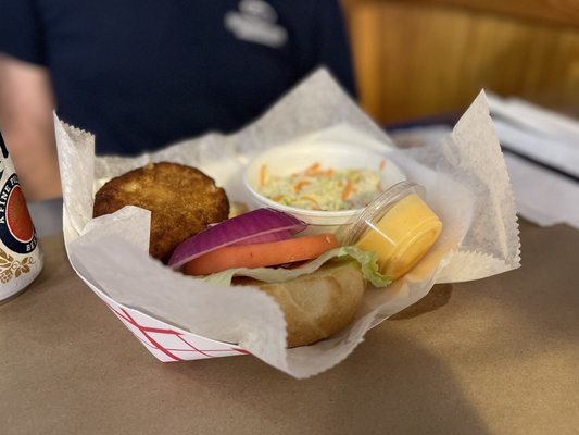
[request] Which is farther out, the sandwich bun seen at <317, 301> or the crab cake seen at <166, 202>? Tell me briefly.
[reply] The crab cake is deeper.
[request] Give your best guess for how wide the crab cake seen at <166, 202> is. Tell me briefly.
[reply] 3.1 inches
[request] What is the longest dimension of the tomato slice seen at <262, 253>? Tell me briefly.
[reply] About 3.2 inches, I think.
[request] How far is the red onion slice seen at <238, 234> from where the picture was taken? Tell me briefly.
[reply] The depth is 17.2 inches.
